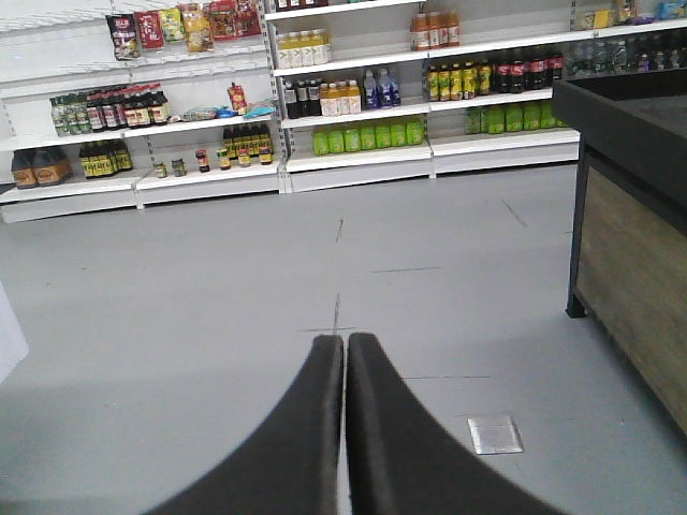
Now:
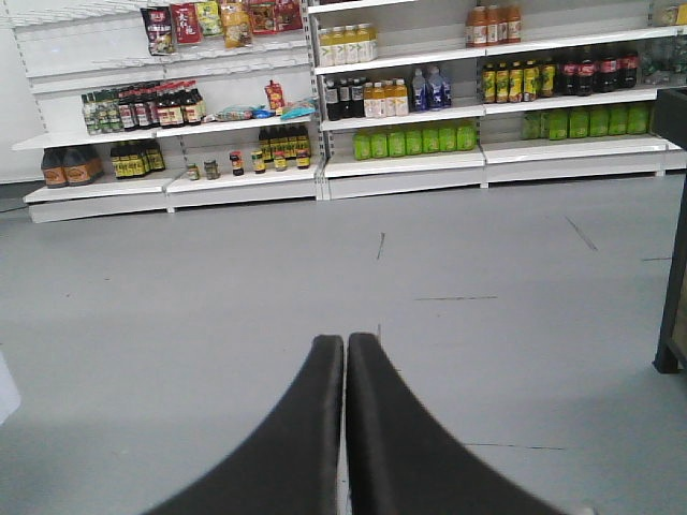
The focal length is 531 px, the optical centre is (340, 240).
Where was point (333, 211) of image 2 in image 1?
[295, 203]
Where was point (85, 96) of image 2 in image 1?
[53, 99]
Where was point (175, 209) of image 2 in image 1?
[144, 206]
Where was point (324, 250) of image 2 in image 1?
[288, 236]
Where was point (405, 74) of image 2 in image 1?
[357, 75]
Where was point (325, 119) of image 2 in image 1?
[285, 118]
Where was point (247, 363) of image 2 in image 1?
[222, 330]
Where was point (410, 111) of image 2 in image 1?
[363, 109]
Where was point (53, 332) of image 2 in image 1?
[37, 315]
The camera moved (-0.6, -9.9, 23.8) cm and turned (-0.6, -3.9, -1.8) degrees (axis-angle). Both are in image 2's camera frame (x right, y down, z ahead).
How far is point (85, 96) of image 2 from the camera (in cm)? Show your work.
In image 1: (53, 99)
Lens distortion: small
Without the rotation = (53, 99) rotated by (0.6, 3.9, 1.8) degrees = (102, 90)
Parallax in x = 102 - 85 = 17 px
Pixels from centre = 102 - 340 = -238 px
Depth = (focal length * move right - pixels from centre * move ahead) / parallax = (531 * (-0.6) - (-238) * 23.8) / 17 = (-318.6 - (-5664.4)) / 17 = 5345.8 / 17 = 314.5 cm
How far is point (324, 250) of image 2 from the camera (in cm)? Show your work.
In image 1: (288, 236)
Lens distortion: small
Without the rotation = (288, 236) rotated by (0.6, 3.9, 1.8) degrees = (325, 229)
Parallax in y = 229 - 250 = -21 px
Pixels from centre = 229 - 240 = -11 px
Depth = (focal length * move down - pixels from centre * move ahead) / parallax = (531 * (-9.9) - (-11) * 23.8) / (-21) = (-5256.9 - (-261.8)) / (-21) = -4995.1 / (-21) = 237.9 cm
